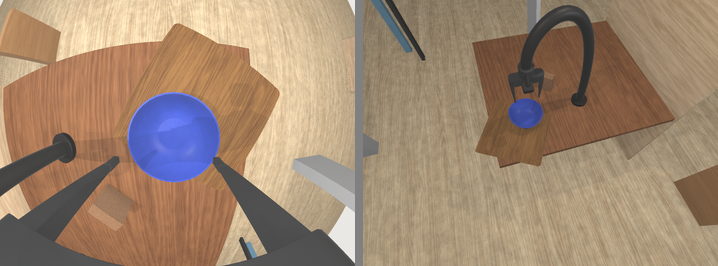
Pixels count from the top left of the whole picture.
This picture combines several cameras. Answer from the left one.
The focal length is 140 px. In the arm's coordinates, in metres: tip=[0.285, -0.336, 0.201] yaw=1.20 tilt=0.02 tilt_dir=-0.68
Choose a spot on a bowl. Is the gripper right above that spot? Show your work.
Bowl: pixel (173, 137)
Where the gripper would land: (170, 131)
Error right in the picture ≈ 0.008 m
Error up in the picture ≈ -0.014 m
Picture right, in the arm's axes = (cos(yaw), sin(yaw)) = (cos(1.20), sin(1.20)) = (0.362, 0.932)
Picture up, in the arm's axes = (-sin(yaw), cos(yaw)) = (-0.932, 0.362)
Move = error right · picture right + error up · picture up = 0.008 · (0.362, 0.932) + (-0.014) · (-0.932, 0.362) = (0.016, 0.002) m
Target = tip + move = (0.285, -0.336) + (0.016, 0.002) = (0.301, -0.334) m
Distance to move = √(0.016² + 0.002²) = 0.016 m
Lined up (within 0.02 m)? 0.016 < 0.02, so yes
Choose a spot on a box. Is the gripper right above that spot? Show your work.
Box: pixel (111, 207)
Where the gripper would land: (170, 131)
Error right in the picture ≈ -0.147 m
Error up in the picture ≈ -0.179 m
Picture right, in the arm's axes = (cos(yaw), sin(yaw)) = (cos(1.20), sin(1.20)) = (0.362, 0.932)
Picture up, in the arm's axes = (-sin(yaw), cos(yaw)) = (-0.932, 0.362)
Move = error right · picture right + error up · picture up = -0.147 · (0.362, 0.932) + (-0.179) · (-0.932, 0.362) = (0.114, -0.202) m
Target = tip + move = (0.285, -0.336) + (0.114, -0.202) = (0.399, -0.538) m
Distance to move = √(0.114² + (-0.202)²) = 0.232 m
Lined up (within 0.02 m)? 0.232 ≥ 0.02, so no
